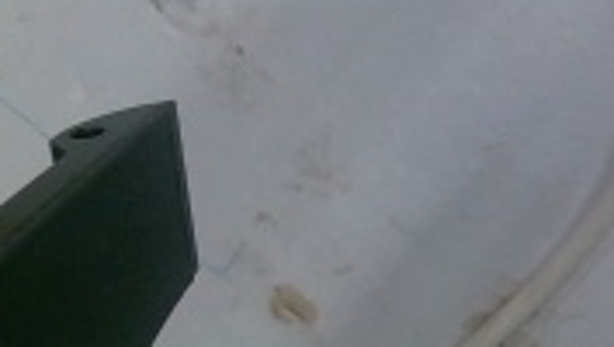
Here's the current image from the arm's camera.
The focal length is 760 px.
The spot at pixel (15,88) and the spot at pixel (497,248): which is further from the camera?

The spot at pixel (15,88).

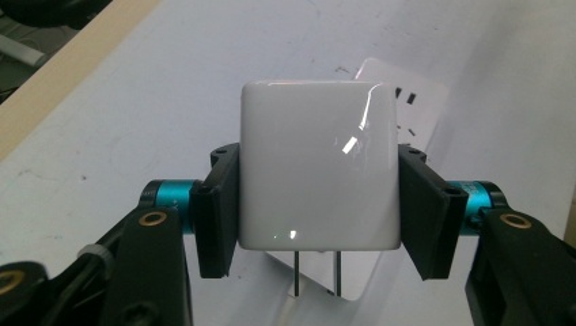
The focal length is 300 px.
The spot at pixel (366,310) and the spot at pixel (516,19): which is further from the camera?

The spot at pixel (516,19).

